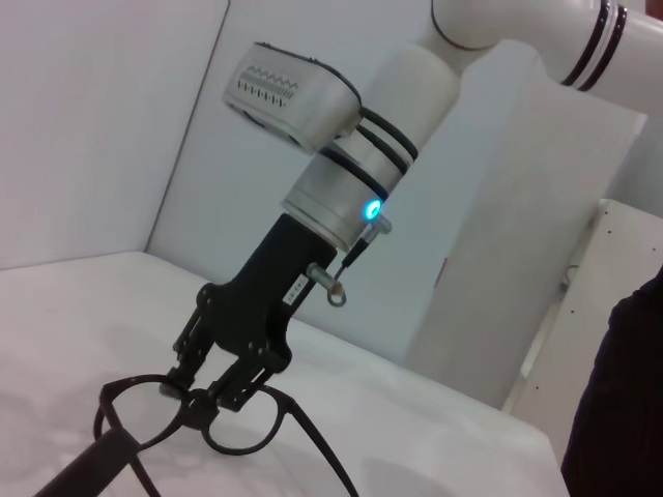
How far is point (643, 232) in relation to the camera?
5.881 feet

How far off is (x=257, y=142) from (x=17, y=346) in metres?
0.442

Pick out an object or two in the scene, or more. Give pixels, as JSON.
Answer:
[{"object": "glasses", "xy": [243, 443]}]

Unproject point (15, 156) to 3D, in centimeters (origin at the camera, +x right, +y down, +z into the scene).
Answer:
(-27.7, -8.5, 57.1)

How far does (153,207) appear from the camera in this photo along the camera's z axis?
86.3 centimetres

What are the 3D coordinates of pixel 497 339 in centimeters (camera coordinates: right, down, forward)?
(51.7, 26.2, 189.6)

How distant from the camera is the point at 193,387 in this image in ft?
1.790

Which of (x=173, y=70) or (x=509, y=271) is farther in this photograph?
(x=509, y=271)

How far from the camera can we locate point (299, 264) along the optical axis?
41.5 centimetres

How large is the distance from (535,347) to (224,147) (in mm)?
1349

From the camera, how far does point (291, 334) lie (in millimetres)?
789

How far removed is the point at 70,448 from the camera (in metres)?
0.397

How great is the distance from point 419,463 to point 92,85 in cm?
48.0

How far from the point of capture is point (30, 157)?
1.941 feet

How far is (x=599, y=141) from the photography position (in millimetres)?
1866

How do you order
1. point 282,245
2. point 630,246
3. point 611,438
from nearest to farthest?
point 282,245 < point 611,438 < point 630,246

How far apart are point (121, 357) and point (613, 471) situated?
2.772ft

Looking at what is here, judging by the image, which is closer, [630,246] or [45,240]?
[45,240]
